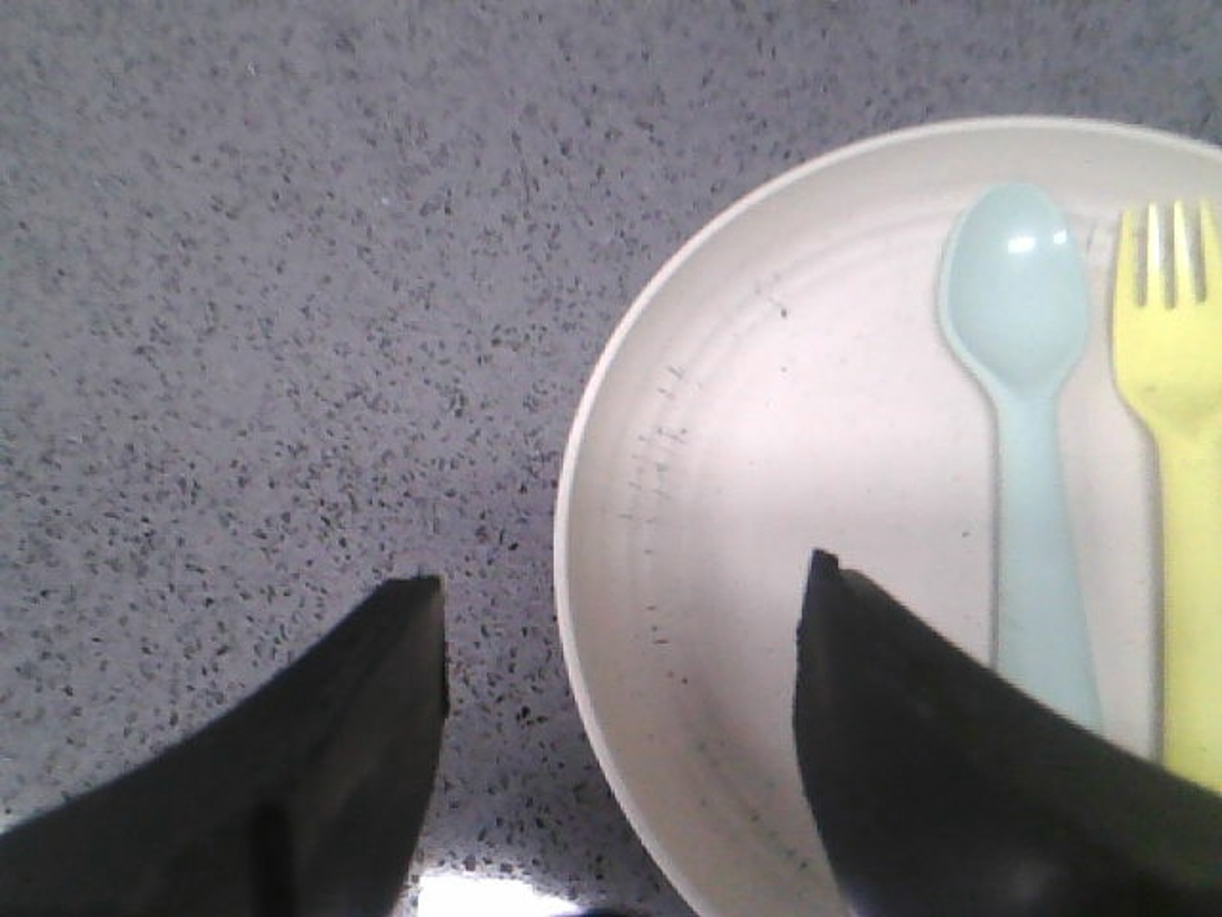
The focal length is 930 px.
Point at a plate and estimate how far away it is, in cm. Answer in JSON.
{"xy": [778, 405], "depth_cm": 23.2}
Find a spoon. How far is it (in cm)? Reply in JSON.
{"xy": [1012, 304], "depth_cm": 22.2}
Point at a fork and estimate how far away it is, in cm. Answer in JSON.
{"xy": [1169, 304], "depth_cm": 21.9}
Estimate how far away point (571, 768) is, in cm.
21.1
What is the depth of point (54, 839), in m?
0.064
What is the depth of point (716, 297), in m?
0.231
